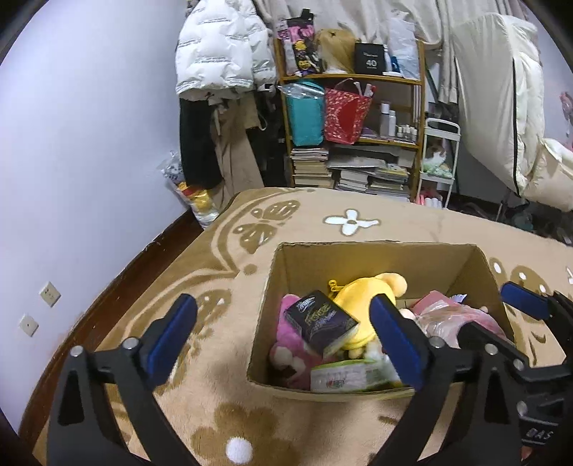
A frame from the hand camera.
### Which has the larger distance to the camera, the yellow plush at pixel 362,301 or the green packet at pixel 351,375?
yellow plush

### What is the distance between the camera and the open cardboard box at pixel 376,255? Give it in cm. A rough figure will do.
22

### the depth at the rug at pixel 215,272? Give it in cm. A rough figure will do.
37

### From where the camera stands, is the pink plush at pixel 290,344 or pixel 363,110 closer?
pink plush at pixel 290,344

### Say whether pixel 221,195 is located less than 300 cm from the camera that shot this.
Yes.

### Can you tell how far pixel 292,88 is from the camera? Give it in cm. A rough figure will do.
87

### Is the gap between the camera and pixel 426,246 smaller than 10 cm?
No.

